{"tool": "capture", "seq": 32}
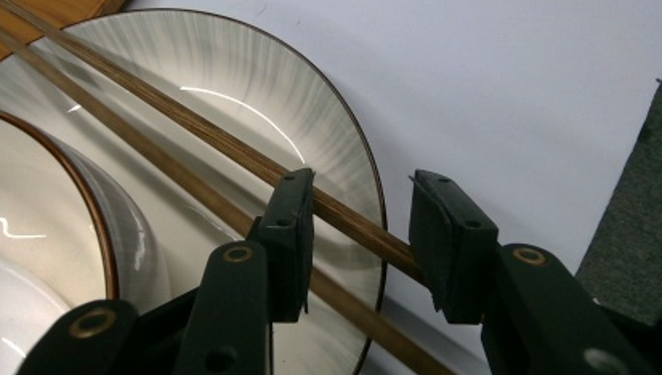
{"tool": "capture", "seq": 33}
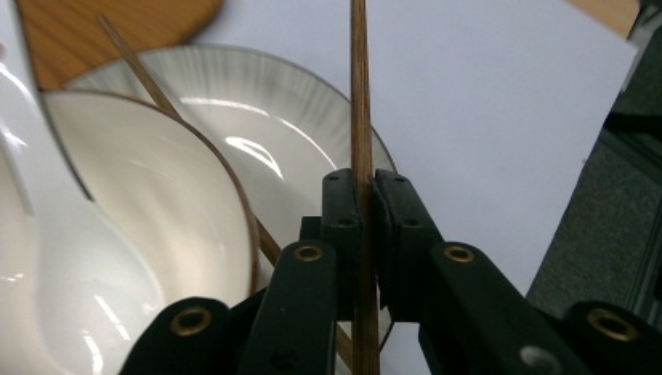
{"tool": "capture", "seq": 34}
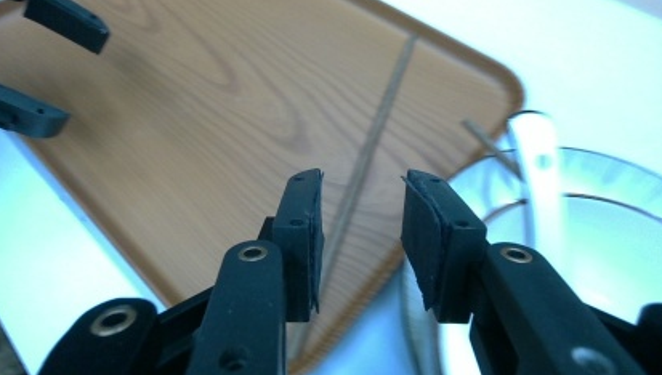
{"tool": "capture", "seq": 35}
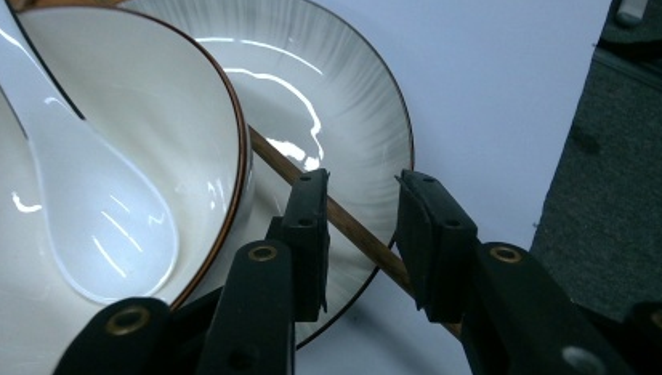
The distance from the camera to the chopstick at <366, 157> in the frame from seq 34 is 22.4 centimeters.
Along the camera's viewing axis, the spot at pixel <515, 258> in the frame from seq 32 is 6.9 centimeters out.
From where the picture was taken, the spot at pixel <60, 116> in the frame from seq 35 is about 11.6 centimeters away.
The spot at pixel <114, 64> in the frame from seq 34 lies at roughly 26.3 centimeters from the camera.
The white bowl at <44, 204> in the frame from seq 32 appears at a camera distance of 11.9 centimeters.
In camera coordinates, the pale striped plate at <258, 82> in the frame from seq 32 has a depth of 14.2 centimeters.
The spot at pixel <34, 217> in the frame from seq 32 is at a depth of 12.0 centimeters.
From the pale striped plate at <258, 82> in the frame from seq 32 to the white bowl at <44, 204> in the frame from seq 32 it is 8.8 centimeters.
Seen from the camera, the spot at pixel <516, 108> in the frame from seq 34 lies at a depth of 24.0 centimeters.
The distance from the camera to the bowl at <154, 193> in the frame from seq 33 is 14.6 centimeters.
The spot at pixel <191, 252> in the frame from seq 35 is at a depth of 13.4 centimeters.
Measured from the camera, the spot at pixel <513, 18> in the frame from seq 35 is 21.4 centimeters away.
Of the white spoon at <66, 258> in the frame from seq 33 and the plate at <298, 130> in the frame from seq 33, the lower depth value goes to the white spoon.
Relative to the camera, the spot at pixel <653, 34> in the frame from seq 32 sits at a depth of 16.4 centimeters.
